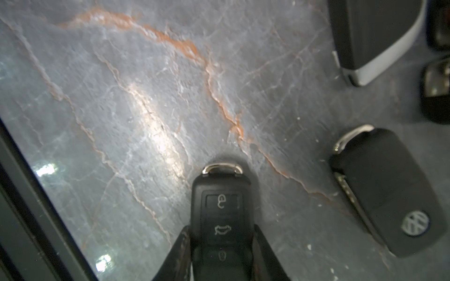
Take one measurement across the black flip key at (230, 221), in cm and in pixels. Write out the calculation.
True span ≈ 3.2 cm
Edge pixels: (191, 221), (253, 221)
Span in the image = 253 - 191 = 62 px
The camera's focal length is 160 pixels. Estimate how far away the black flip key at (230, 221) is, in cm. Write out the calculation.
Distance from the camera = focal length * true span / span in the image = 160 * 3.2 / 62 = 8.3 cm
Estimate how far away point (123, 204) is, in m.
0.10
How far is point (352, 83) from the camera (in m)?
0.08
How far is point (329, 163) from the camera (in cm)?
9.1
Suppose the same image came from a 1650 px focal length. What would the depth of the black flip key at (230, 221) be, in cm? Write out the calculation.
Distance from the camera = focal length * true span / span in the image = 1650 * 3.2 / 62 = 85.2 cm
